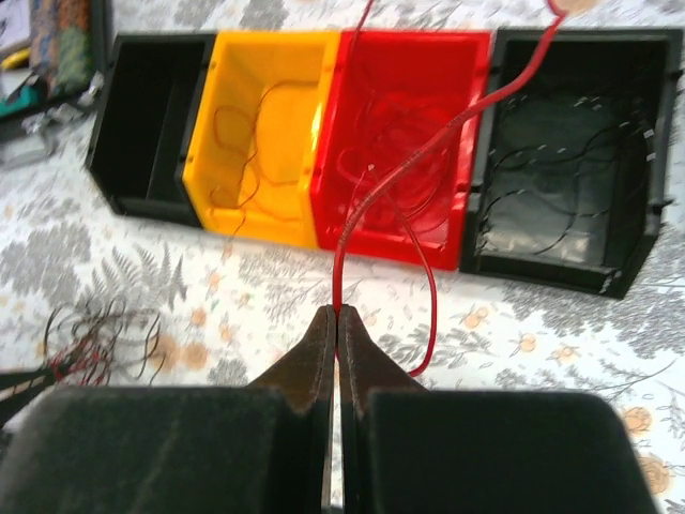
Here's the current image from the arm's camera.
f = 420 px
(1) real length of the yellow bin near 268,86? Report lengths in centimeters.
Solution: 18.1 centimeters
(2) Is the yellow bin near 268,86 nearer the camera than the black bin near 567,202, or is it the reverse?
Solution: the black bin
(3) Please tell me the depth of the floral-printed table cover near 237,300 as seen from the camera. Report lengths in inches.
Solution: 16.9 inches
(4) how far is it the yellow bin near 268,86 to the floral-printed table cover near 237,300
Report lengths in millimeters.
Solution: 227 millimeters
